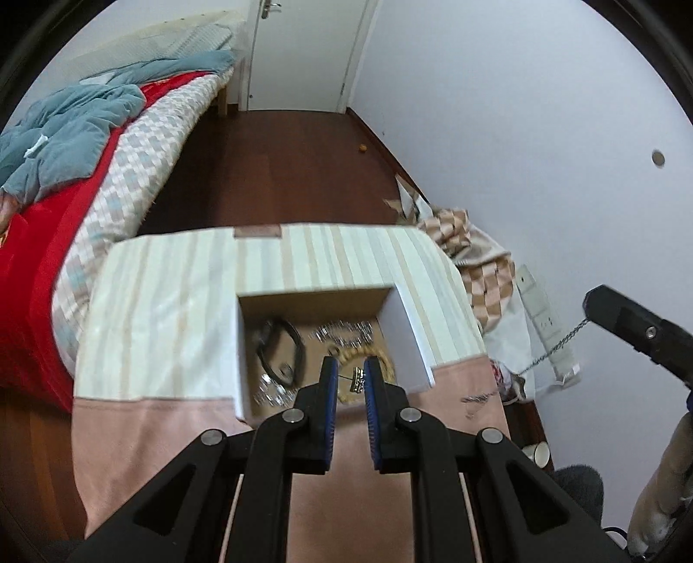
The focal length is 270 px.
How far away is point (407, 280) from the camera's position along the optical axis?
0.390 metres

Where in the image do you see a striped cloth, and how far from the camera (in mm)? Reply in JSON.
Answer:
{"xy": [173, 303], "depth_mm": 281}

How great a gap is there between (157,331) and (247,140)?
1.560 m

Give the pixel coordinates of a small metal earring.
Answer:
(357, 379)

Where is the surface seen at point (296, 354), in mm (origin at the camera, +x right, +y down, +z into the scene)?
(-57, 66, 281)

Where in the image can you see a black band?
(277, 346)

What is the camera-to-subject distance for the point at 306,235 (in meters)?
0.395

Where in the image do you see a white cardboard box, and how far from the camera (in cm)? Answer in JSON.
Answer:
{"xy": [409, 318], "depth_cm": 26.6}

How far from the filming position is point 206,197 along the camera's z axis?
101.6cm

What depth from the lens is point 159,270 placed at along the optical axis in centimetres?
30.0

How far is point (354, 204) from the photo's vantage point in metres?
1.197

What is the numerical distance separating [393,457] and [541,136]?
37.54 inches

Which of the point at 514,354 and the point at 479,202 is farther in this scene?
the point at 479,202

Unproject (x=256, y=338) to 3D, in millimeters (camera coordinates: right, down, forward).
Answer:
(-104, 49, 283)

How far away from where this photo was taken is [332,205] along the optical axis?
1.155 m

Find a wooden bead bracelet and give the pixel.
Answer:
[381, 357]

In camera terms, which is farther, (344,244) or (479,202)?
(479,202)

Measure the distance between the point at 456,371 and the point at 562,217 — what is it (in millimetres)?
649

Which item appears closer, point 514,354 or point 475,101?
point 514,354

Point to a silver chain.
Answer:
(342,332)

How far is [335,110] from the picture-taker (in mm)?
1917

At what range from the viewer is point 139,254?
303mm

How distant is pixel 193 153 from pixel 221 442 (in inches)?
65.80
